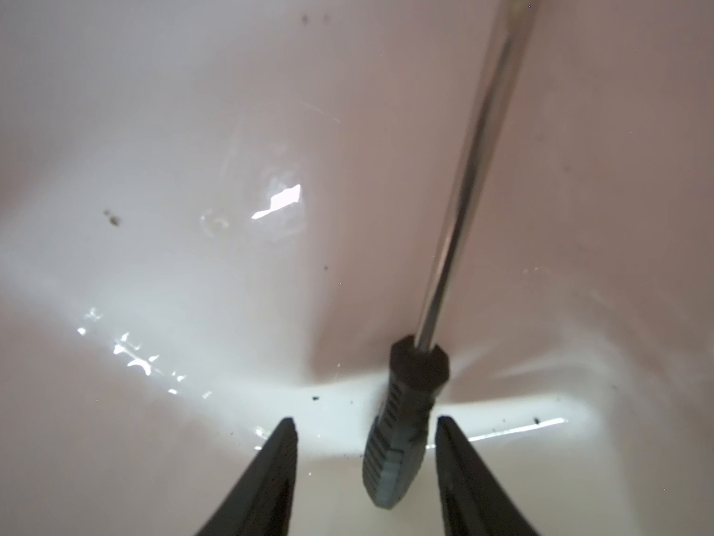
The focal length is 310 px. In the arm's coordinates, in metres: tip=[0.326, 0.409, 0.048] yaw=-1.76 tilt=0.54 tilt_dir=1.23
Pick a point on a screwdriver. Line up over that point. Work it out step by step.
Screwdriver: pixel (408, 392)
Spot straight below the gripper: (385, 420)
Gap right in the image ≈ 0.007 m
Gap up in the image ≈ 0.015 m
Image right, in the arm's axes = (cos(yaw), sin(yaw)) = (cos(-1.76), sin(-1.76)) = (-0.188, -0.982)
Image up, in the arm's axes = (-sin(yaw), cos(yaw)) = (0.982, -0.188)
Move = gap right × image right + gap up × image up = 0.007 × (-0.188, -0.982) + 0.015 × (0.982, -0.188) = (0.013, -0.010) m
Goal = tip + move = (0.326, 0.409) + (0.013, -0.010) = (0.339, 0.399) m
Length of the move = √(0.013² + (-0.010)²) = 0.016 m
Lined up to begin with (within 0.02 m)? 0.016 < 0.02, so yes
